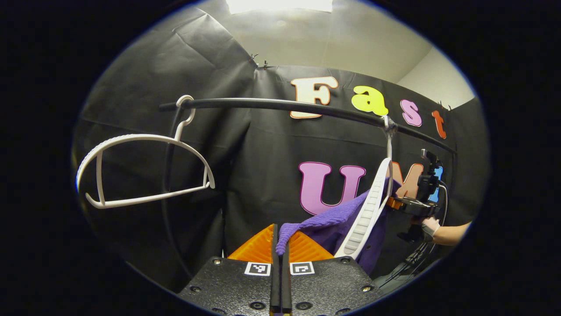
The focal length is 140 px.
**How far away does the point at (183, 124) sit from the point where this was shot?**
190 millimeters.

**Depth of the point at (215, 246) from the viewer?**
516 millimeters.

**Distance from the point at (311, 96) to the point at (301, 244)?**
768 millimeters.

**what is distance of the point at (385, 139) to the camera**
571 millimeters.

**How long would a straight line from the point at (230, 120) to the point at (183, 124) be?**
424 millimeters.

